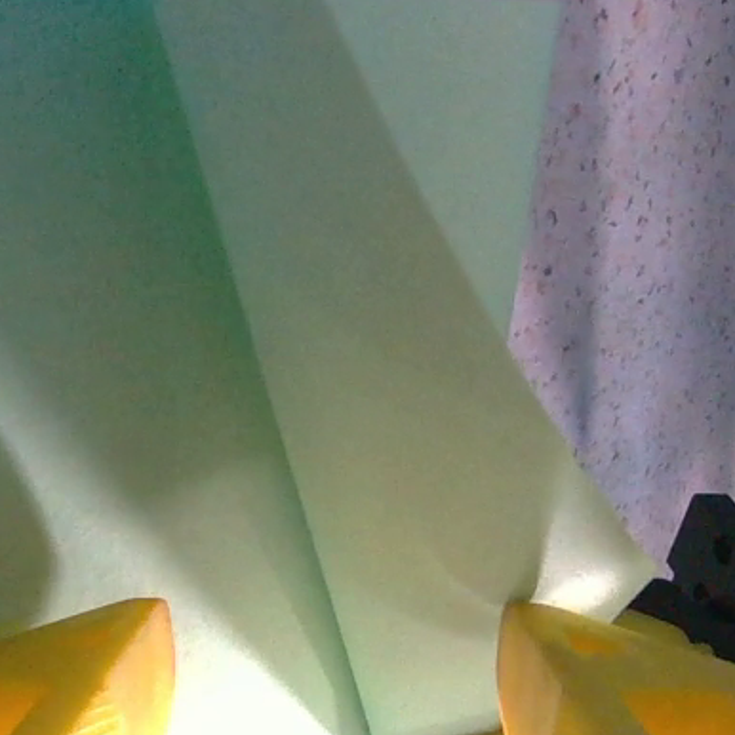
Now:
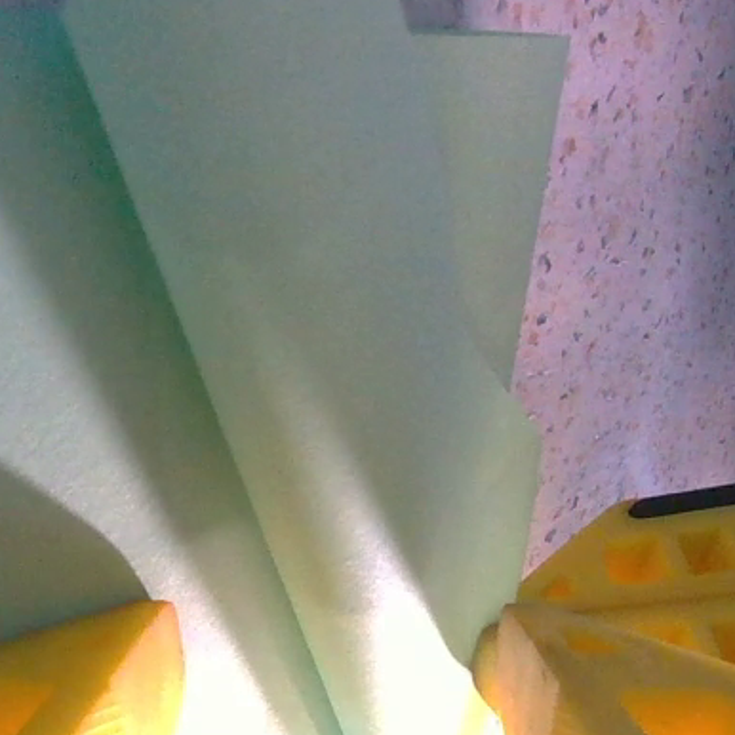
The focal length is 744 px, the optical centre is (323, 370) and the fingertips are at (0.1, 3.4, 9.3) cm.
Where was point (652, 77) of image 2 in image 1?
[647, 55]
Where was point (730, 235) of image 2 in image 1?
[716, 214]
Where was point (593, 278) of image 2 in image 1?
[593, 238]
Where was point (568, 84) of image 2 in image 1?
[573, 53]
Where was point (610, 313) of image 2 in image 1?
[608, 273]
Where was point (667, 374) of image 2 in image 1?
[658, 341]
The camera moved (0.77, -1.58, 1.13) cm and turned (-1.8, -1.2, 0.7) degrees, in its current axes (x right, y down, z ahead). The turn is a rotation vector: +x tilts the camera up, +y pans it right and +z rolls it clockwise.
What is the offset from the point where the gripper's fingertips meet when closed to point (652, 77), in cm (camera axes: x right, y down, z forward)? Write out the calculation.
Same point in image 1: (647, 55)
Lens distortion: small
Without the rotation = (647, 55) rotated by (1.8, 1.2, -0.7) degrees = (666, 20)
Shift in y = 20 - 77 = -57 px
Pixels from centre = 20 - 370 = -350 px
Depth = (focal length * move down - pixels from centre * move ahead) / shift = (744 * (-1.58) - (-350) * 1.13) / (-57) = (-1175.52 - (-395.5)) / (-57) = -780.02 / (-57) = 13.7 cm
Right of the camera = (x - centre x) * depth / focal length = (652 - 323) * 13.7 / 744 = 6.1 cm
Down from the camera = (y - centre y) * depth / focal length = (77 - 370) * 13.7 / 744 = -5.4 cm
From the fingertips = (right, down, depth) - fingertips = (6.1, -5.4, 13.7) - (0.1, 3.4, 9.3) = (6.0, -8.8, 4.4) cm
Between the fingers? no
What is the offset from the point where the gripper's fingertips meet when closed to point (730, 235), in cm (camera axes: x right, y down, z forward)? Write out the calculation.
Same point in image 1: (716, 214)
Lens distortion: small
Without the rotation = (716, 214) rotated by (1.8, 1.2, -0.7) degrees = (737, 182)
Shift in y = 182 - 235 = -53 px
Pixels from centre = 182 - 370 = -188 px
Depth = (focal length * move down - pixels from centre * move ahead) / shift = (744 * (-1.58) - (-188) * 1.13) / (-53) = (-1175.52 - (-212.44)) / (-53) = -963.08 / (-53) = 18.2 cm
Right of the camera = (x - centre x) * depth / focal length = (730 - 323) * 18.2 / 744 = 10.0 cm
Down from the camera = (y - centre y) * depth / focal length = (235 - 370) * 18.2 / 744 = -3.3 cm
From the fingertips = (right, down, depth) - fingertips = (10.0, -3.3, 18.2) - (0.1, 3.4, 9.3) = (9.9, -6.7, 8.9) cm
Between the fingers? no
